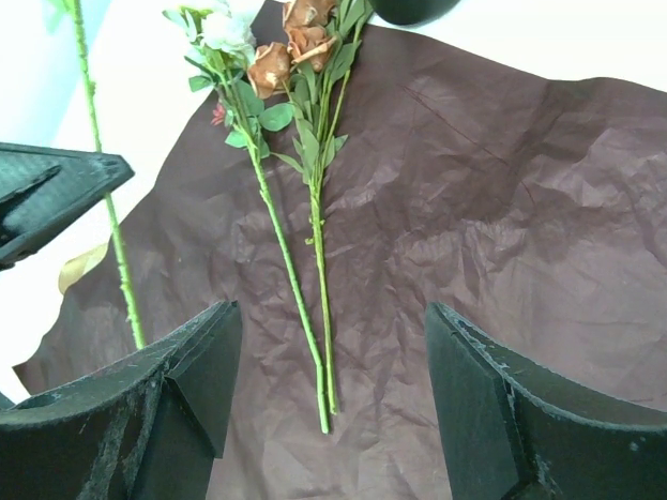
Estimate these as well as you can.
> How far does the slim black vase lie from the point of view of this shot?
397mm.
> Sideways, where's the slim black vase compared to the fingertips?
Right by 77mm.
